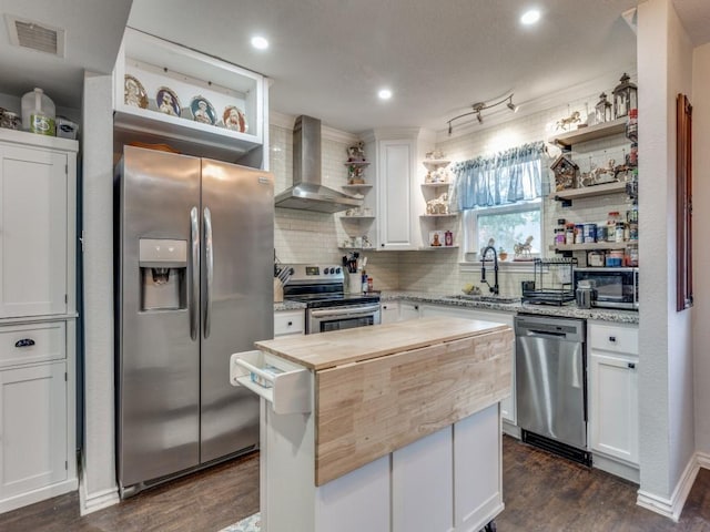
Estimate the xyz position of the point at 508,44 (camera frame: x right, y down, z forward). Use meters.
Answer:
(1.01, -1.45, 2.46)

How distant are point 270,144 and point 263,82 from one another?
0.84 m

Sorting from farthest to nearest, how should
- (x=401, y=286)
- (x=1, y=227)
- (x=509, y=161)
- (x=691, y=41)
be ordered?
(x=401, y=286)
(x=509, y=161)
(x=691, y=41)
(x=1, y=227)

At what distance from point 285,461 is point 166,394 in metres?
1.19

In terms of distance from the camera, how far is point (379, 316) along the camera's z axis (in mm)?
3568

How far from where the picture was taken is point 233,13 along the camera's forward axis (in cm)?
214

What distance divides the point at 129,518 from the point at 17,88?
254 cm

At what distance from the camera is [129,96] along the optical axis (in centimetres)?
239

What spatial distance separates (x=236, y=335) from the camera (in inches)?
97.0

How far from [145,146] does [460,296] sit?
9.67ft

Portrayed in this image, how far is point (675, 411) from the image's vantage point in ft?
6.85

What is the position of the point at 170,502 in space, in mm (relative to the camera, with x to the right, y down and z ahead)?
(-1029, 1319, 2090)

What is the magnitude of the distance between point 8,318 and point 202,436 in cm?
124

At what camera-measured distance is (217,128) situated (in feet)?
8.74

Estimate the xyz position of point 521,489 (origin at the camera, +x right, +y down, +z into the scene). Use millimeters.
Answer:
(981, 1314, 2205)

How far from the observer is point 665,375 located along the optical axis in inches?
78.7

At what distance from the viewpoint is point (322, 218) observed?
4.03 meters

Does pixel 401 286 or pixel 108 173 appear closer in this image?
pixel 108 173

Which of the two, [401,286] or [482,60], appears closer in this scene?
[482,60]

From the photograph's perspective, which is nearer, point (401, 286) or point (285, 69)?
point (285, 69)

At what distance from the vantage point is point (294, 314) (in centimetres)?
303

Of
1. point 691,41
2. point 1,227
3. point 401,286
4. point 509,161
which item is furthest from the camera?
point 401,286

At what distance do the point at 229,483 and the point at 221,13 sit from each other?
109 inches
